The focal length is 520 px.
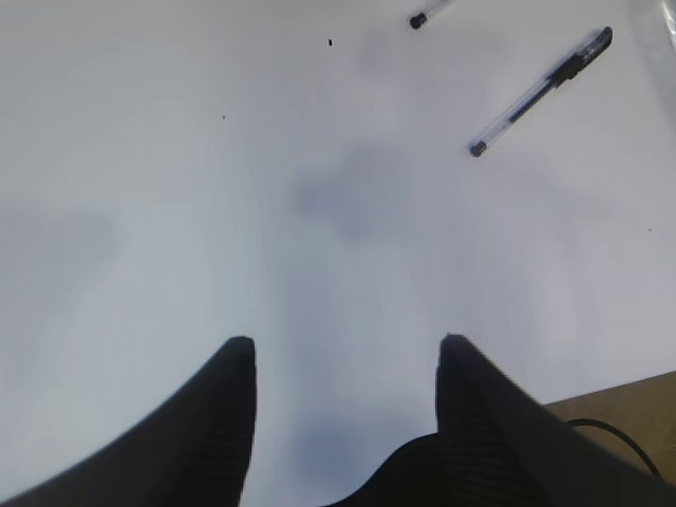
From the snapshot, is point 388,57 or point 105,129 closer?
point 105,129

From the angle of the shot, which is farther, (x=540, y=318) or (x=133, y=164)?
(x=540, y=318)

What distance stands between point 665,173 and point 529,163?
4.52 inches

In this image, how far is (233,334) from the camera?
315 mm

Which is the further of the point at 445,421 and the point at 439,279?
the point at 439,279

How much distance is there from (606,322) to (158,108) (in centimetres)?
33.7

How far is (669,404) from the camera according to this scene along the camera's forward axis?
0.382 meters

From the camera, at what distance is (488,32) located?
1.241 ft

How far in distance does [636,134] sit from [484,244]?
0.155 meters

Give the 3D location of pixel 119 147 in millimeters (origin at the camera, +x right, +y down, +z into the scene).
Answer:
(-131, -53, 313)

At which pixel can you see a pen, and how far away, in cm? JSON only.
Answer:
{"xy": [542, 91], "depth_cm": 38.1}

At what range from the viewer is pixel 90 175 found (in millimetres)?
308

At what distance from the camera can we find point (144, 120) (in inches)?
12.52

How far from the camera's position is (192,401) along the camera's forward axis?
0.289ft

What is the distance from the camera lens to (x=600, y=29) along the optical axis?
0.400m

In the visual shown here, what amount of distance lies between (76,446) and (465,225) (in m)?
0.272

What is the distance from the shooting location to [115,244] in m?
0.307

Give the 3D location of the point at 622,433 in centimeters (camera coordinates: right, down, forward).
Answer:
(20.6, 14.3, 37.9)
